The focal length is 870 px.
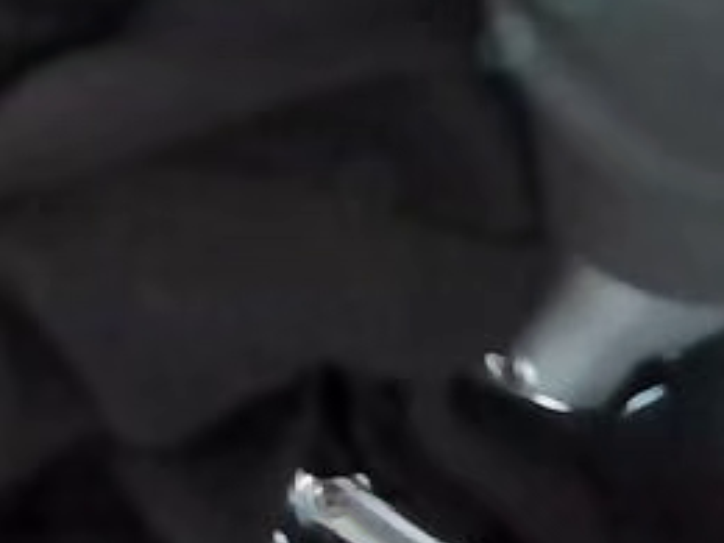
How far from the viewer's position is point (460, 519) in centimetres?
10.9

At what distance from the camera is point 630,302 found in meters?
0.090

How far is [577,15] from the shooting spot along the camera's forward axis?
0.082 metres

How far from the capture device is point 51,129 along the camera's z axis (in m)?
0.078
